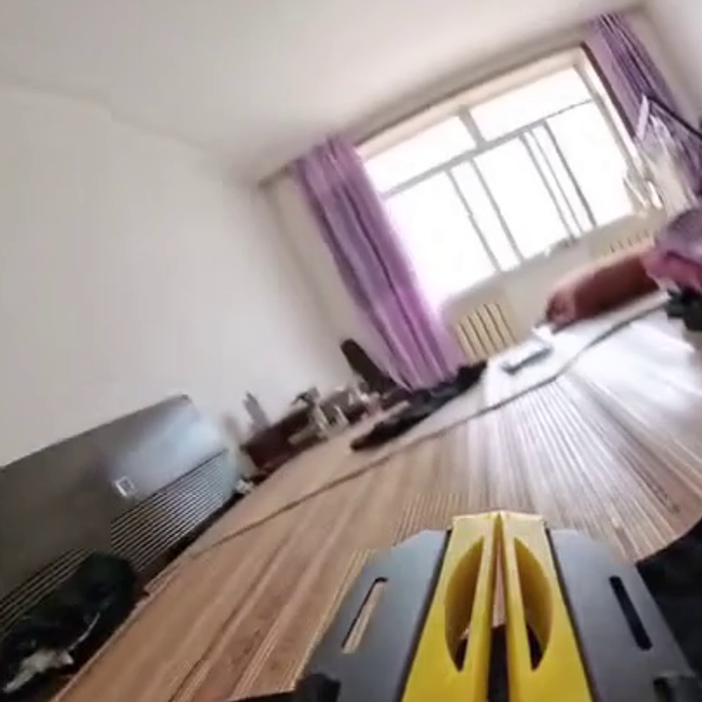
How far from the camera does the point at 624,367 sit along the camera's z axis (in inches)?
39.27

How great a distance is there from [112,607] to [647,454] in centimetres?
160.7

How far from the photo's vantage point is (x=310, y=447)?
10.747 ft

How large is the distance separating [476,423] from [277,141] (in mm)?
4894

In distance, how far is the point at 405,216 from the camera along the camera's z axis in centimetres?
561.3

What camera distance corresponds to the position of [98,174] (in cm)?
355.1

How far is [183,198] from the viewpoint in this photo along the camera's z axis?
4.442 m

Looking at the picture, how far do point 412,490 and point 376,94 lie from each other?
508.1cm

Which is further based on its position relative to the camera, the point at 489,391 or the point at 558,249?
the point at 558,249

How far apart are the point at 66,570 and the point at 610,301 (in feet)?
8.302

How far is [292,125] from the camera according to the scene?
5.183m

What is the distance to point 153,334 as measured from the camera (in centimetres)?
330.0

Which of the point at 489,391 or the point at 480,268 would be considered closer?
the point at 489,391

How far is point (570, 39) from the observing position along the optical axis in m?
4.650

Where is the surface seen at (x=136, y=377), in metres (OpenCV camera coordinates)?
(-1.321, 0.115, 2.966)

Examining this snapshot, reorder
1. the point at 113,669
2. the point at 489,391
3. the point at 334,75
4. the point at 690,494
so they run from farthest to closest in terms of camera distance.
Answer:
1. the point at 334,75
2. the point at 489,391
3. the point at 113,669
4. the point at 690,494

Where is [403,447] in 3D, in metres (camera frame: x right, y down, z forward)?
(0.163, 0.303, 1.536)

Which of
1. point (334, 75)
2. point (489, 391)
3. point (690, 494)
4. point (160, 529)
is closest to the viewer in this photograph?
point (690, 494)

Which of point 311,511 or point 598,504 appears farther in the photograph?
point 311,511

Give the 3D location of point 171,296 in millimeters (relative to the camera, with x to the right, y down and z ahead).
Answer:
(-1337, -431, 3656)

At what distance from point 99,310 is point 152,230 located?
107.1cm

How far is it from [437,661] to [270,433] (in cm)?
355.2

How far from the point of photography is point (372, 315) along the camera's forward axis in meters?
5.481
